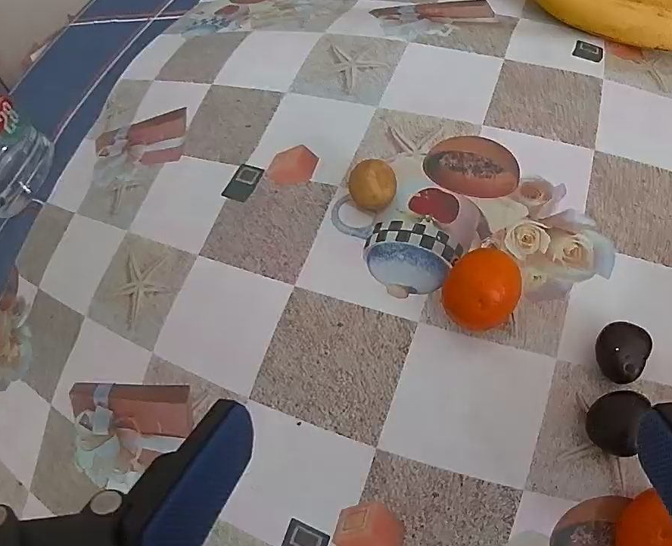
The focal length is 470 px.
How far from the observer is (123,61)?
0.396 metres

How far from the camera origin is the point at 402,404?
0.202 m

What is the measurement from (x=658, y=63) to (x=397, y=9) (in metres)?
0.204

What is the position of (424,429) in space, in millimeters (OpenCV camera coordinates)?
(37, 69, 195)

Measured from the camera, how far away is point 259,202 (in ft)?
0.885

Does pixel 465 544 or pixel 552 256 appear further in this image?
pixel 552 256

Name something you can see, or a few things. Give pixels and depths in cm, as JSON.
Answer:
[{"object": "chequered counter", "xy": [282, 310], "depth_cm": 23.7}, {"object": "orange tangerine", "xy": [649, 537], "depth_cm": 12.4}, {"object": "dark plum", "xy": [615, 423], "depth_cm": 15.5}]

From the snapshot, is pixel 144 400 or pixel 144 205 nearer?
pixel 144 400

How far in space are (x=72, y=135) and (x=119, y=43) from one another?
0.130 meters

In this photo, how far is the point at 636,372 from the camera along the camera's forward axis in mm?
165

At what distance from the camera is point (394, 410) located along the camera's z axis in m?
0.202

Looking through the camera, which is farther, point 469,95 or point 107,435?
point 469,95

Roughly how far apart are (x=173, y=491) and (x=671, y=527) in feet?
0.550

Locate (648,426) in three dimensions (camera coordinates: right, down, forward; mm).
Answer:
(72, 38, 87)

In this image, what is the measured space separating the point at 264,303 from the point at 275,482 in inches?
3.56

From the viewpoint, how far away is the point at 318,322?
23.0 centimetres

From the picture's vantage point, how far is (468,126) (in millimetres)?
255

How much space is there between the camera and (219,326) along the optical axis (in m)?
0.242
